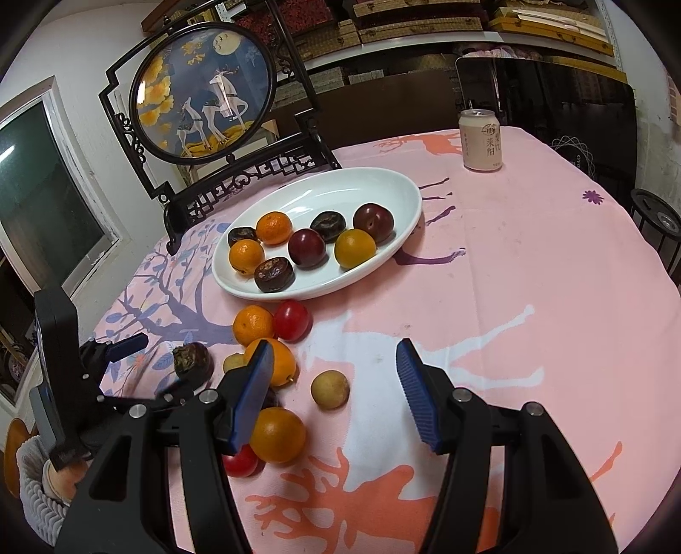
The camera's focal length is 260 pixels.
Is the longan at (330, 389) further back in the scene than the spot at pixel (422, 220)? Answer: No
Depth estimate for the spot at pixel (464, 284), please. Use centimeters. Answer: 19.6
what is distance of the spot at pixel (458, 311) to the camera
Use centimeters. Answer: 18.1
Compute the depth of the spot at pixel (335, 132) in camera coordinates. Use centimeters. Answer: 106.1
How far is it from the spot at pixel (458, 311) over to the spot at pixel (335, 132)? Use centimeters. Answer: 112.1
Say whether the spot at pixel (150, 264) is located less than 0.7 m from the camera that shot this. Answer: Yes
